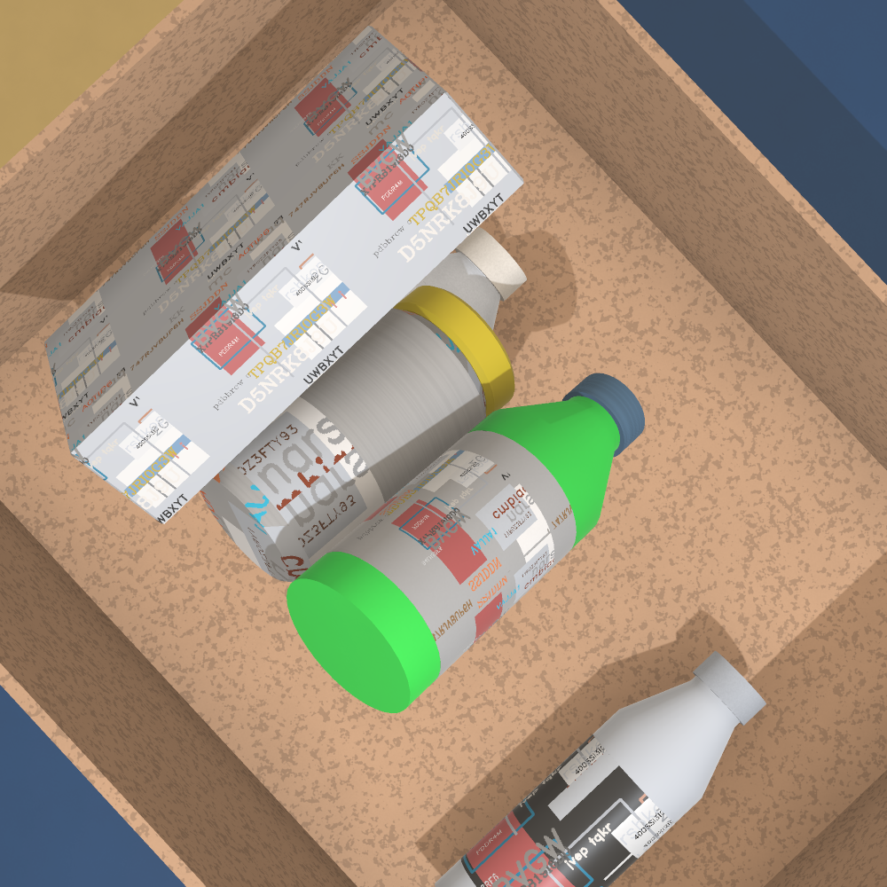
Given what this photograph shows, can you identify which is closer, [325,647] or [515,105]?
[325,647]

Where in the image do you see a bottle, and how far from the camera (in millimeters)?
(462, 543), 505 millimeters

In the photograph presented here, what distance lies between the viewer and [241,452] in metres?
0.53

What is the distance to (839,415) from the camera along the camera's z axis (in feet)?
2.17

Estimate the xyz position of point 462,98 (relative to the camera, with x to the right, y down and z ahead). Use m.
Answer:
(0.008, -0.152, 0.671)

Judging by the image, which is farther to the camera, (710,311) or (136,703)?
(710,311)

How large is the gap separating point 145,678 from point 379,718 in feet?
0.34

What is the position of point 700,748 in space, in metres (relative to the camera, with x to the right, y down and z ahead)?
(0.104, 0.123, 0.619)

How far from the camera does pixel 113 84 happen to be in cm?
50.4

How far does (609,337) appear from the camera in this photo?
0.67 meters

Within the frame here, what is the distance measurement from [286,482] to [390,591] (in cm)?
5.9

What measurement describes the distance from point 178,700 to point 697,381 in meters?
0.26

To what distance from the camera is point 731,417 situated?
2.187 feet

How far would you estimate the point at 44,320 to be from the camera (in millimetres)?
662

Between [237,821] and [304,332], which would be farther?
[237,821]

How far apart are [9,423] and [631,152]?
0.953 feet

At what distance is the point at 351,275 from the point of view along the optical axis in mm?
503

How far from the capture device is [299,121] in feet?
1.78
